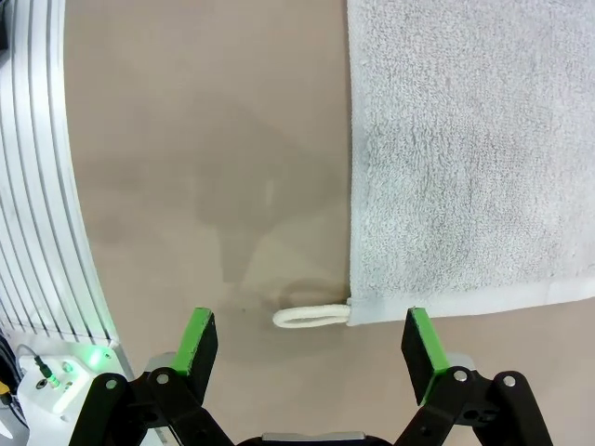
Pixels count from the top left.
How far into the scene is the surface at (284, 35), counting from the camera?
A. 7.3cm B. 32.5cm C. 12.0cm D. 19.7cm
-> C
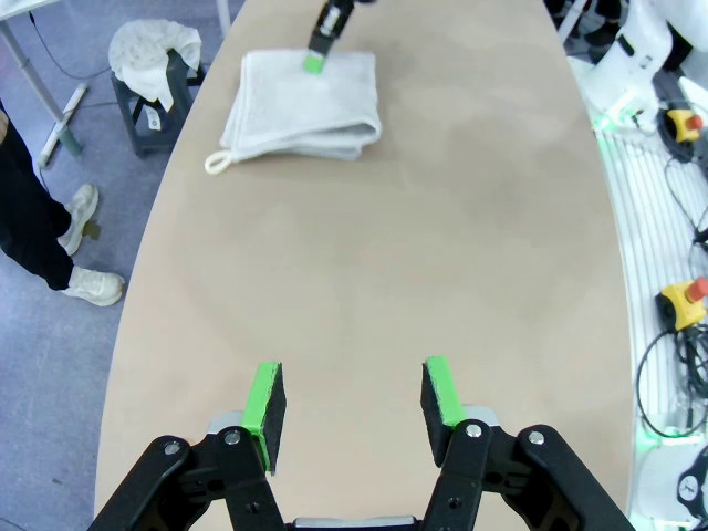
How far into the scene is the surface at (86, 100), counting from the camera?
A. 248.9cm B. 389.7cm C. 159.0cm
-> C
